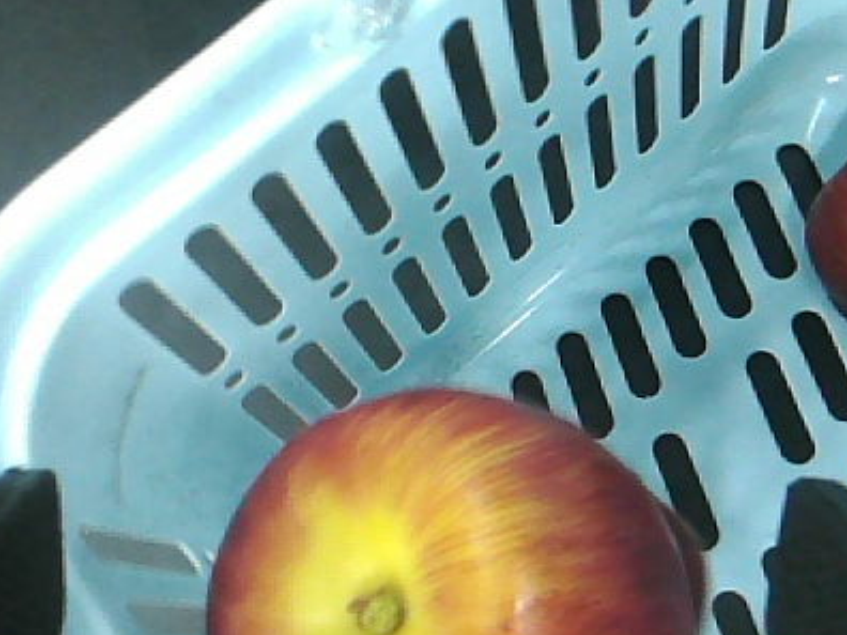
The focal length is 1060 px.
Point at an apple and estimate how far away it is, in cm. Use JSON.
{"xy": [458, 599], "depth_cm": 15.7}
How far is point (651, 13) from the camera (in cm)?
24.8
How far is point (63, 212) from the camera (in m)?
0.173
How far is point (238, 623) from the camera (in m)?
0.170
